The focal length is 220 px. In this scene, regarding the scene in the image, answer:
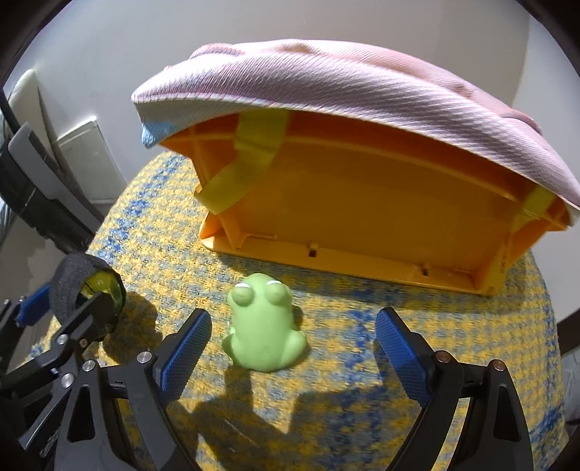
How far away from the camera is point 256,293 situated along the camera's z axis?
122mm

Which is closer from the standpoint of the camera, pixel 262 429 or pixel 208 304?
pixel 262 429

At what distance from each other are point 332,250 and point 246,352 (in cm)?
9.6

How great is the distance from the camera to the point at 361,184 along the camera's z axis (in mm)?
106

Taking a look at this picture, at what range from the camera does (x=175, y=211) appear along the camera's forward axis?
0.211m

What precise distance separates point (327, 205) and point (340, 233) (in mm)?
28

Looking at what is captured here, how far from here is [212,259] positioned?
7.00 inches

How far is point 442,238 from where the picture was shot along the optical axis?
127mm

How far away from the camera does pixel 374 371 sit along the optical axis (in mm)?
128

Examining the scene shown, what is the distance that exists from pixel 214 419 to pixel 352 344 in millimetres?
109

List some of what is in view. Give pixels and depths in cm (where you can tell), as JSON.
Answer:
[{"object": "mat", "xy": [344, 380], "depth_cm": 12.6}, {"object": "light green frog toy", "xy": [263, 326], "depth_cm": 12.0}, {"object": "orange plastic crate", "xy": [363, 203], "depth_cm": 11.8}, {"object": "pink-and-blue cloth", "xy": [326, 76], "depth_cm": 4.8}, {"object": "yellow strap", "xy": [250, 159]}]

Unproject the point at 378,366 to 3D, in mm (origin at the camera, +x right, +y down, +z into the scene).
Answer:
(61, 82, 130)

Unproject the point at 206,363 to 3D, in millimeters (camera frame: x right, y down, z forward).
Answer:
(-58, 80, 131)

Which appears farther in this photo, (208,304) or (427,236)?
(208,304)

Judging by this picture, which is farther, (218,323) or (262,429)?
(218,323)

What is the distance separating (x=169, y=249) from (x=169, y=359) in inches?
5.46

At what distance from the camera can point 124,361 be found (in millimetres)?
122

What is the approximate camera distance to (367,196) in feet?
0.369
